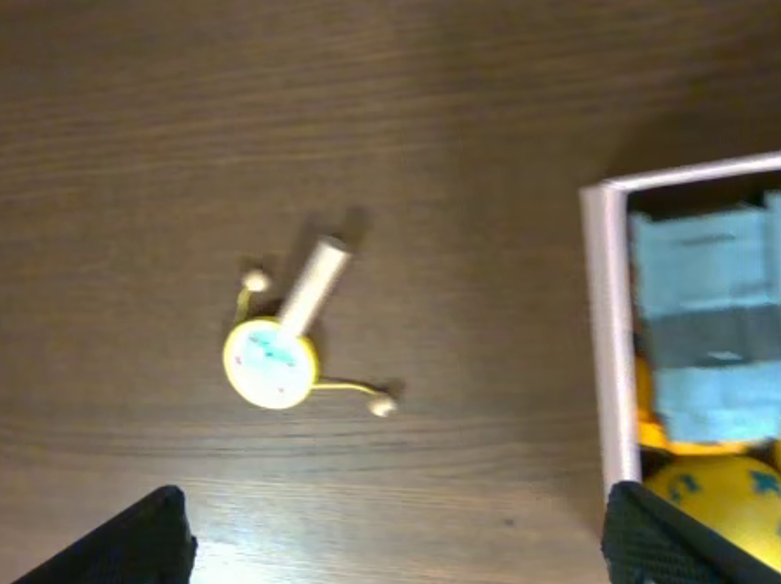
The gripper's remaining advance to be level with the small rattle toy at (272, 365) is 18.6 cm.
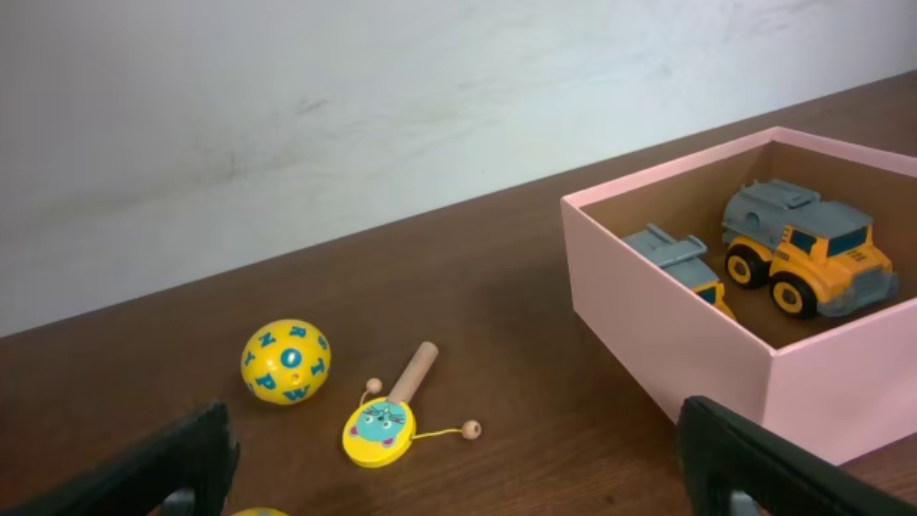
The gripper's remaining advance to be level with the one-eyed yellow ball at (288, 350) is 19.8 cm.
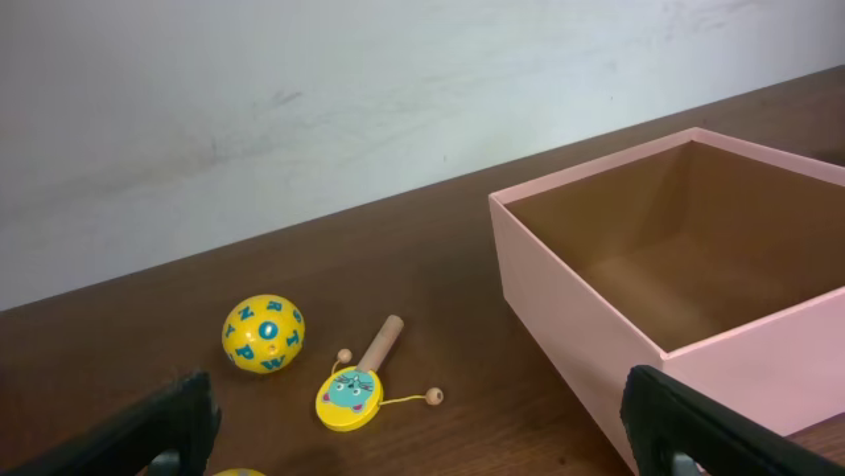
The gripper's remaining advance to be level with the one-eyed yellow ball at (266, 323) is 19.8 cm.
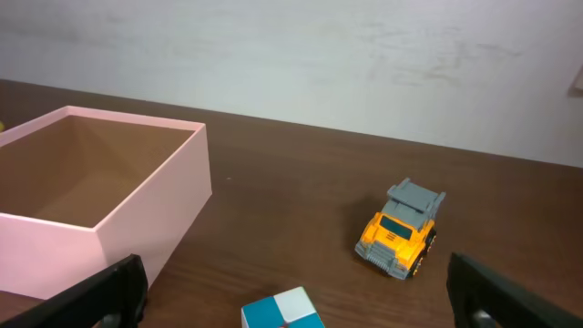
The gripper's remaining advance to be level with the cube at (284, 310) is 7.6 cm.
